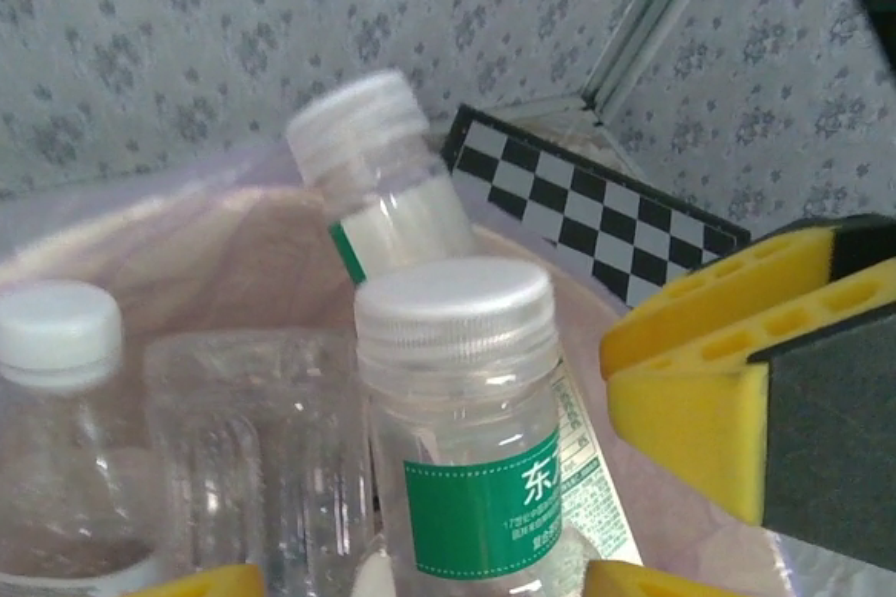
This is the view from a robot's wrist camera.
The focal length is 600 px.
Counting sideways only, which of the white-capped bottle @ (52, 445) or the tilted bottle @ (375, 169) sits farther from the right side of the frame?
the white-capped bottle

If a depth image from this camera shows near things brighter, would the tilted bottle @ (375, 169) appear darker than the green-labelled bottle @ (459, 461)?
yes

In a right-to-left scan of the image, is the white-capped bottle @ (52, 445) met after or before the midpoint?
after

